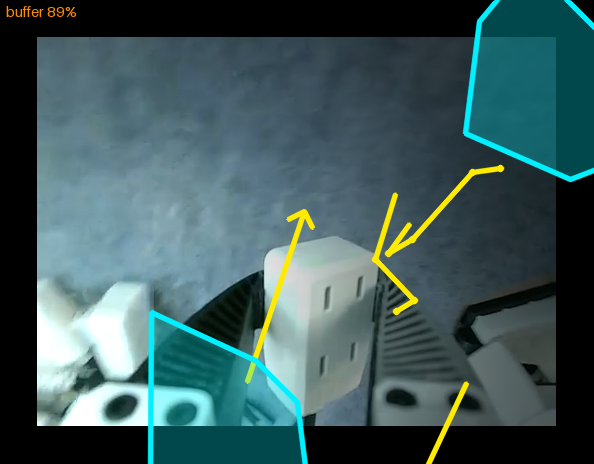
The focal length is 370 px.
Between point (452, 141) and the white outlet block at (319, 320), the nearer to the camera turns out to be the white outlet block at (319, 320).
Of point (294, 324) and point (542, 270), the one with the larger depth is point (542, 270).
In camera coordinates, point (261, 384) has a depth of 10.2 inches.
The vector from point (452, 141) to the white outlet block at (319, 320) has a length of 4.9 inches.
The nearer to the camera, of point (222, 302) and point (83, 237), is point (222, 302).
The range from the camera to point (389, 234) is 8.2 inches.
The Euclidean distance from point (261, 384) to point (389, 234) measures 5.6 inches.
